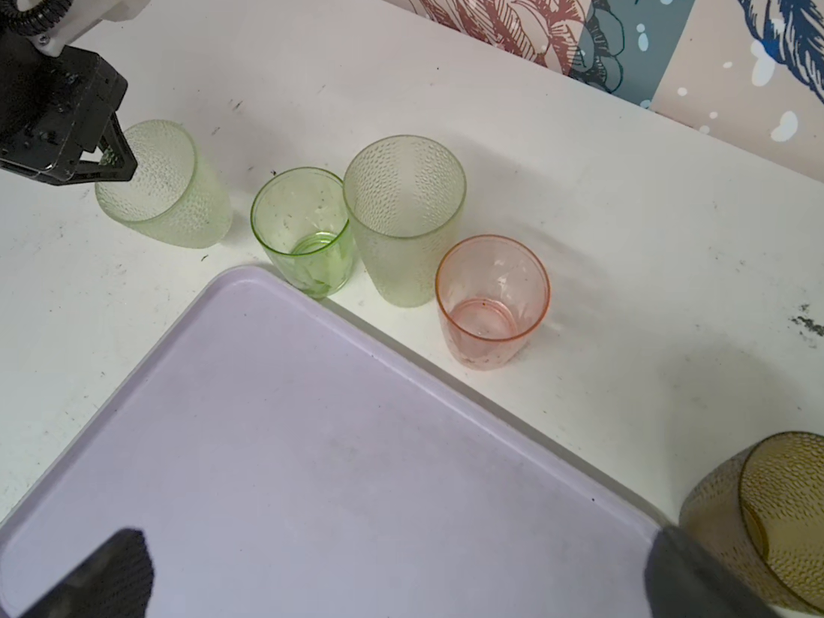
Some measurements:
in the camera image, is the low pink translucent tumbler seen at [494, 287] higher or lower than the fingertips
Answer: In the camera image, the low pink translucent tumbler seen at [494, 287] appears higher than the fingertips.
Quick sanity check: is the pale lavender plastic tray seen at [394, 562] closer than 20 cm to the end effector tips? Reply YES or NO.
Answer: NO
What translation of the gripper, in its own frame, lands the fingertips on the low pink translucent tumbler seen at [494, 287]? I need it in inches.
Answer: Move 3 in right, 4 in down and 11 in forward.
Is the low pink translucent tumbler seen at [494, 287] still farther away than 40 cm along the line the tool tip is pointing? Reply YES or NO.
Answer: NO
